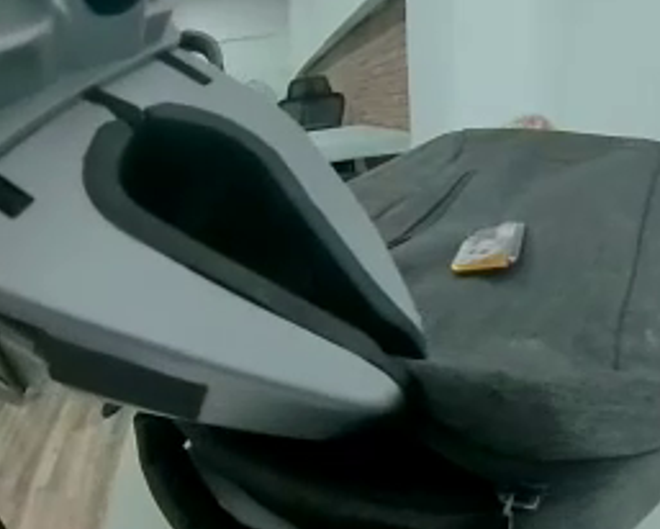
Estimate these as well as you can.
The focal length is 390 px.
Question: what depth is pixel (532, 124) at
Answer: 21.5 inches

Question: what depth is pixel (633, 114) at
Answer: 23.5 inches

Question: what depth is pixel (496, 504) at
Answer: 3.5 inches

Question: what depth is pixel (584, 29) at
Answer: 27.3 inches

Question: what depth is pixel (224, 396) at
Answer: 3.1 inches

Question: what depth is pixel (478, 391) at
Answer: 3.7 inches

